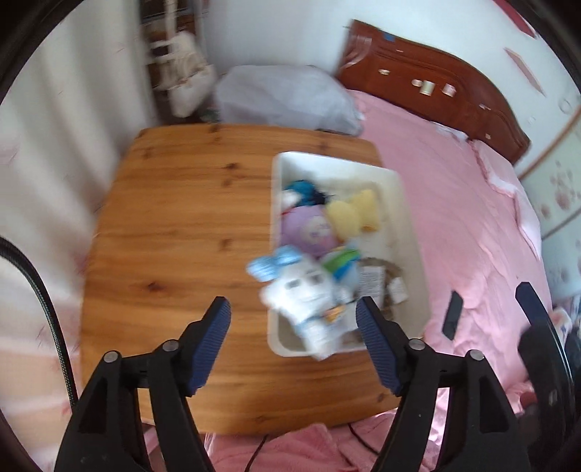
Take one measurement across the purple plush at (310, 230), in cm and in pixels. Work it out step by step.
Physical span ≈ 7.8 cm
Opposite edges: (280, 243), (329, 223)
Apparent span = sqrt((329 - 280)^2 + (243 - 223)^2) = 53 px
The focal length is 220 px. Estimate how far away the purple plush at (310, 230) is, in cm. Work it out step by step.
Distance = focal length * physical span / apparent span = 220 * 7.8 / 53 = 32.4 cm
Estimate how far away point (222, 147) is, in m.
0.452
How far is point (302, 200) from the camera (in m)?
0.378
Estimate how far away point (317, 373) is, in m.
0.300
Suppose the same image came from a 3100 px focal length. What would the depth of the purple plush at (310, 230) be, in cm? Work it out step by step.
Distance = focal length * physical span / apparent span = 3100 * 7.8 / 53 = 456.2 cm
